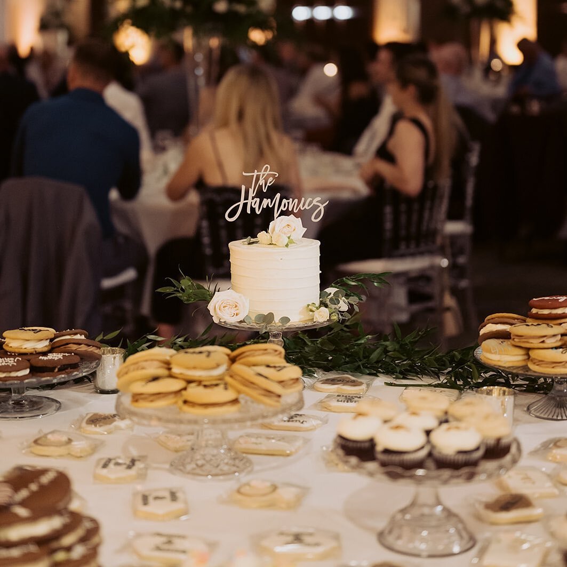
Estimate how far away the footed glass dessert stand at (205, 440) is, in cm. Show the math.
Edge pixels: (115, 407), (303, 406)
Real size ≈ 29.0 cm
Size in the image = sqrt((303 - 115)^2 + (407 - 406)^2) = 188 px
Focal length ≈ 1550 px
Distance = focal length * real size / size in the image = 1550 * 29.0 / 188 = 239.1 cm
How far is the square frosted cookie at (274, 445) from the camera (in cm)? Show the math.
Edge pixels: (234, 442), (303, 446)
Real size ≈ 11.2 cm
Size in the image = sqrt((303 - 234)^2 + (446 - 442)^2) = 69 px
Distance = focal length * real size / size in the image = 1550 * 11.2 / 69 = 251.6 cm
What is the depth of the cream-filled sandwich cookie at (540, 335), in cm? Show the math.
Edge pixels: (510, 334), (565, 333)
Real size ≈ 9.4 cm
Size in the image = sqrt((565 - 510)^2 + (334 - 333)^2) = 55 px
Distance = focal length * real size / size in the image = 1550 * 9.4 / 55 = 264.9 cm
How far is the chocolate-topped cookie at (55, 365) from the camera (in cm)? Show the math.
Edge pixels: (30, 367), (80, 358)
Real size ≈ 8.9 cm
Size in the image = sqrt((80 - 30)^2 + (367 - 358)^2) = 51 px
Distance = focal length * real size / size in the image = 1550 * 8.9 / 51 = 270.5 cm
